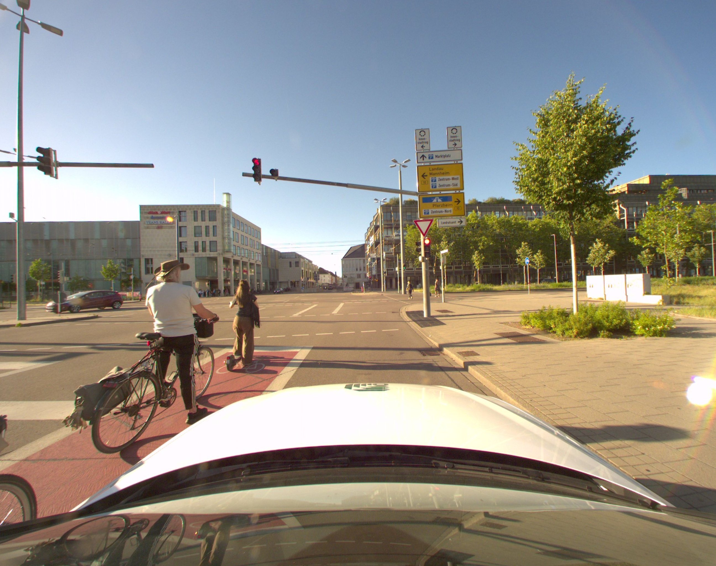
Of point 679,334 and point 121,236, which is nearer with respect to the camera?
point 679,334

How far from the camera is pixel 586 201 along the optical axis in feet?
23.4

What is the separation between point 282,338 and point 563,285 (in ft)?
118

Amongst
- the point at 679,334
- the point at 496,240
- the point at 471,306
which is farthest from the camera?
the point at 496,240

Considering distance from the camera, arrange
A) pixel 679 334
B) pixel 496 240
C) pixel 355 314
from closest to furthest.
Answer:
pixel 679 334 < pixel 355 314 < pixel 496 240

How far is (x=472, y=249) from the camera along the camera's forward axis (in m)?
60.4

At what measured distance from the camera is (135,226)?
60399 millimetres

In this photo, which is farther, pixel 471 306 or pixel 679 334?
pixel 471 306

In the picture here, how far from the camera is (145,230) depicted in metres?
60.4

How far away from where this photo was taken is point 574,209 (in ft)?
23.6

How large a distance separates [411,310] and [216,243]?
60776 mm

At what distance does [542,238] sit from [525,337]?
76322 millimetres

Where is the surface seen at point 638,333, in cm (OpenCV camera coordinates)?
(625, 118, 608)

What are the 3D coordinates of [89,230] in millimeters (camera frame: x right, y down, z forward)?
(-60922, -11082, 59673)

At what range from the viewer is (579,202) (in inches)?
291

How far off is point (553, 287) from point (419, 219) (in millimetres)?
28088

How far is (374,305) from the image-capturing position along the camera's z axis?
17455 millimetres

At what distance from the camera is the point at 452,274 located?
67.1m

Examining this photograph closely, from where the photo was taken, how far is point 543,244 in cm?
5721

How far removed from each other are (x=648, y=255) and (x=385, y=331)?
60.4 m

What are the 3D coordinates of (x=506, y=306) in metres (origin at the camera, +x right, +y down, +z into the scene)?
(7.33, 1.26, 13.68)

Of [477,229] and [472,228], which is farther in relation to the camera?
[472,228]

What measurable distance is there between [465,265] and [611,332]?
6452 centimetres
